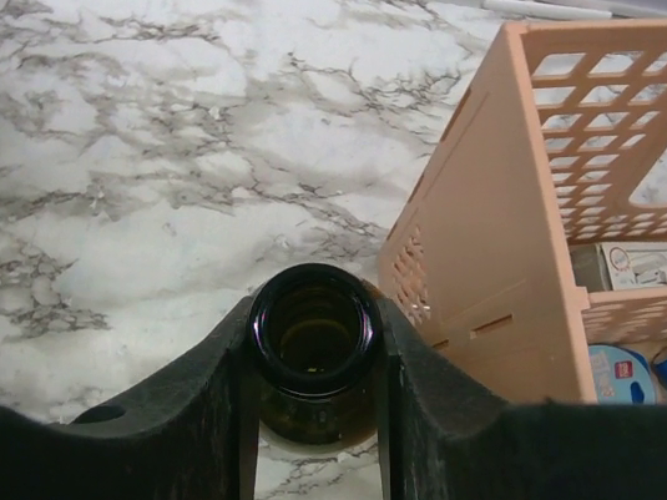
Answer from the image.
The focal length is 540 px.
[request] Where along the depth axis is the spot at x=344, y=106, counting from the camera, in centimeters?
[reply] Approximately 45.0 centimeters.
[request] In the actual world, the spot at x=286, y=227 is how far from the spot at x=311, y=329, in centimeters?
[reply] Estimated: 29.5 centimeters.
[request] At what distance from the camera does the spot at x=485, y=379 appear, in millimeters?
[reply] About 193 millimeters from the camera.
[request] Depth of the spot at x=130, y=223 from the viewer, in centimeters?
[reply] 41.2 centimeters.
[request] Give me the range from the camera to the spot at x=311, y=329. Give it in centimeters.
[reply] About 12.8 centimeters.
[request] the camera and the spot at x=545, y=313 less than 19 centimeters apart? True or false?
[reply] True.
